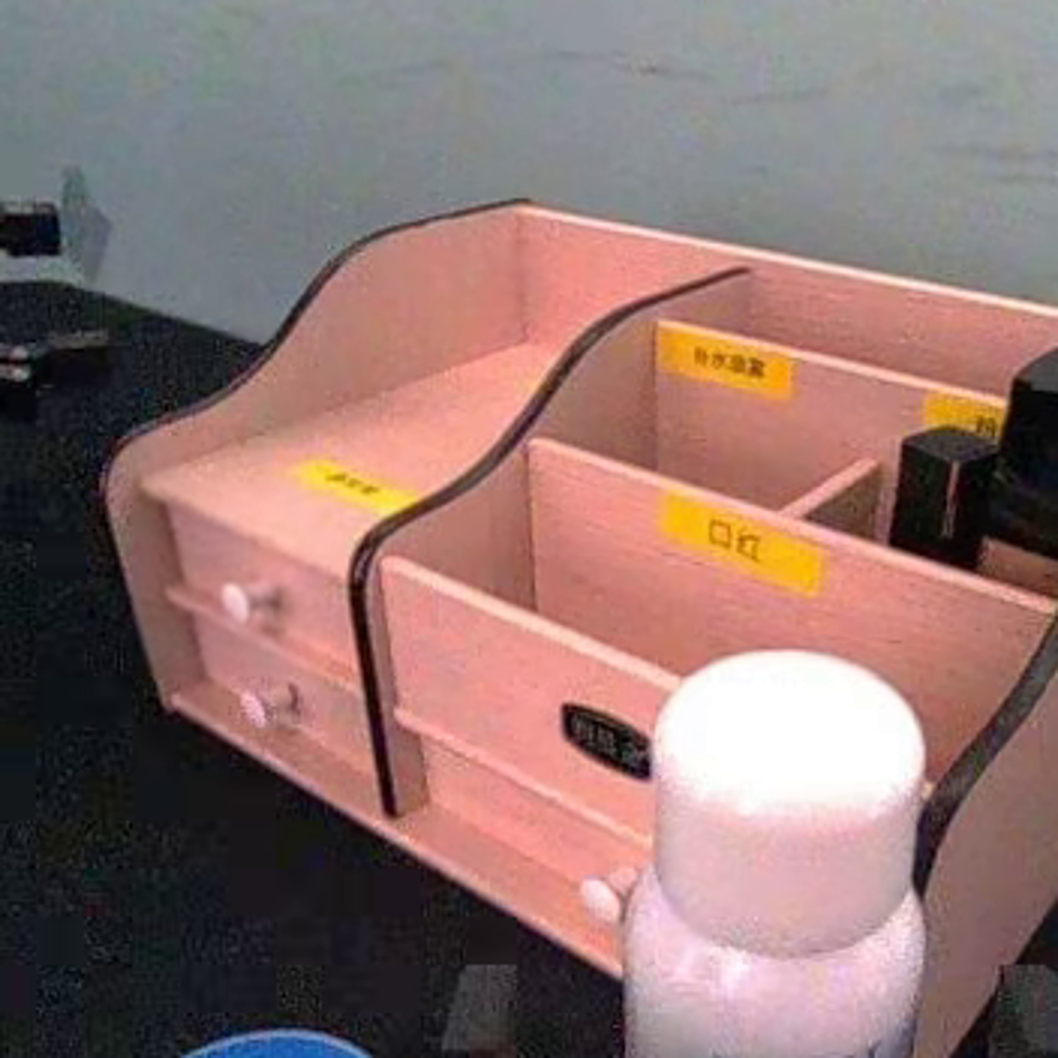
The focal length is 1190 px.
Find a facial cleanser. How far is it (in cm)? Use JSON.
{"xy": [770, 957], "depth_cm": 15.2}
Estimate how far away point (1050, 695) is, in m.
0.248
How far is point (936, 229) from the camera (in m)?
0.460
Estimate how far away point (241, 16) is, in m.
0.628
